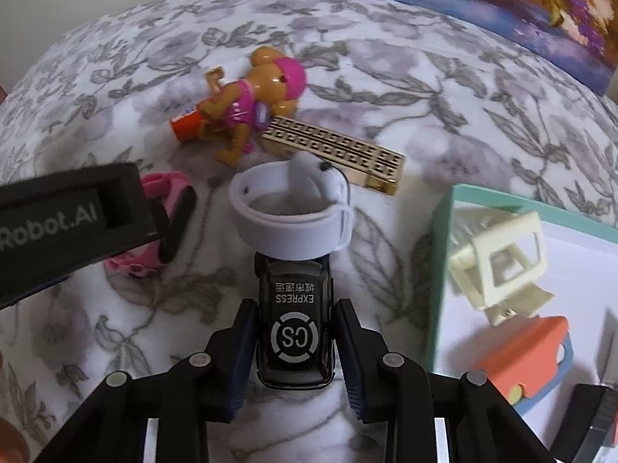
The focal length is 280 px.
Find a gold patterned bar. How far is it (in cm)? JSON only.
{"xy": [334, 152], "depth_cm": 14.5}
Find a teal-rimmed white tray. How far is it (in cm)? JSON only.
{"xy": [442, 277], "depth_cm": 10.5}
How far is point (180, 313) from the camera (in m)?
0.134
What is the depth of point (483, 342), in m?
0.113
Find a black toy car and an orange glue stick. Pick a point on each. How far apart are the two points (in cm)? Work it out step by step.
Black toy car: pixel (293, 322), depth ≈ 10.4 cm
Orange glue stick: pixel (187, 127), depth ≈ 16.2 cm
Difference across the image ≈ 12.1 cm
Depth difference = 16.2 - 10.4 = 5.8 cm
Distance = sqrt(difference across the image^2 + depth difference^2) = sqrt(12.1^2 + 5.8^2) = 13.4 cm
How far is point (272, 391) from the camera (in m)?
0.117
